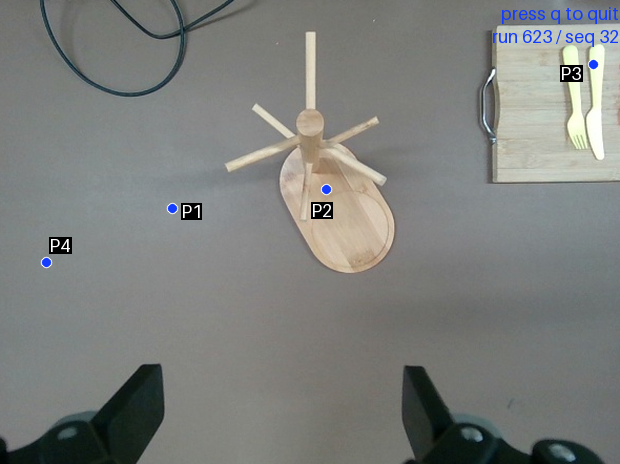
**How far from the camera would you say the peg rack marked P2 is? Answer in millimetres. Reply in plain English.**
About 636 mm from the camera.

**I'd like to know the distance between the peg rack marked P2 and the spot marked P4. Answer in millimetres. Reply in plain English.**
Approximately 463 mm.

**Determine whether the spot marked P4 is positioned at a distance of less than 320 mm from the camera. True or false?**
False.

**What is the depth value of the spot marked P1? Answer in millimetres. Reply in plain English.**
646 mm or so.

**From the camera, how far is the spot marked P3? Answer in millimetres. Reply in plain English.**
Approximately 618 mm.

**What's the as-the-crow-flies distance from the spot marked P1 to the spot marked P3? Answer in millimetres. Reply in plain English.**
It comes to 685 mm.

